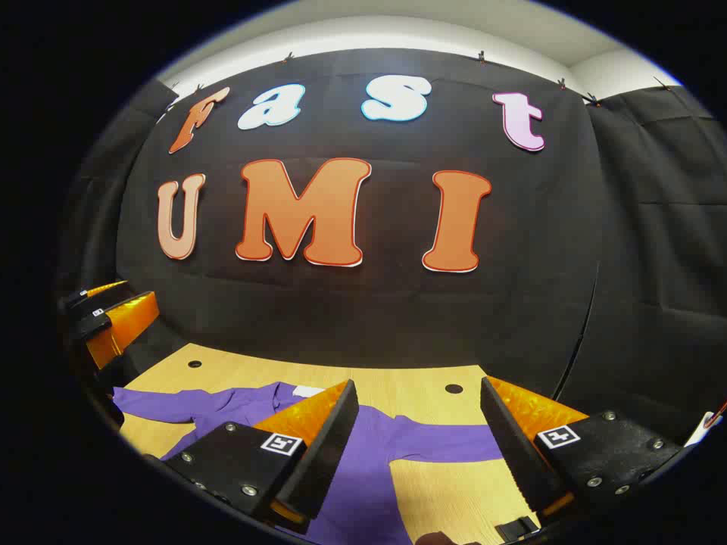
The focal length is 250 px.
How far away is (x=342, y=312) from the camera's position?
677mm

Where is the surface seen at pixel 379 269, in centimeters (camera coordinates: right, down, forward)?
(4.1, -0.8, 62.4)

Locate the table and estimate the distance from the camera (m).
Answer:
(423, 393), 0.595 m

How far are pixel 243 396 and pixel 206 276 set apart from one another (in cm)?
41.6

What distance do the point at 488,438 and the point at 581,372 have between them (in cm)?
54.6

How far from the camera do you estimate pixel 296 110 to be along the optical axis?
0.51m

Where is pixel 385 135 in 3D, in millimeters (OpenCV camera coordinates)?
(37, -383, 520)

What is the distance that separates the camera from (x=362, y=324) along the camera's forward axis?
0.69 m

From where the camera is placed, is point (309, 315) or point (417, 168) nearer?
point (417, 168)

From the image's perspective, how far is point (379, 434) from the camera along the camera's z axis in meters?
0.41

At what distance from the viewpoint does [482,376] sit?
65.9 cm

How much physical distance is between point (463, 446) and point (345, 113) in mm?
918

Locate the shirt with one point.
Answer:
[366,468]

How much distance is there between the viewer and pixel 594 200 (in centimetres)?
49.2

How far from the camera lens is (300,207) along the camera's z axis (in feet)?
1.89

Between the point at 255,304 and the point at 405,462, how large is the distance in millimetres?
606

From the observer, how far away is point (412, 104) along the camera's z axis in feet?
1.60

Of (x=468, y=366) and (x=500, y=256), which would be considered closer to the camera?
(x=500, y=256)
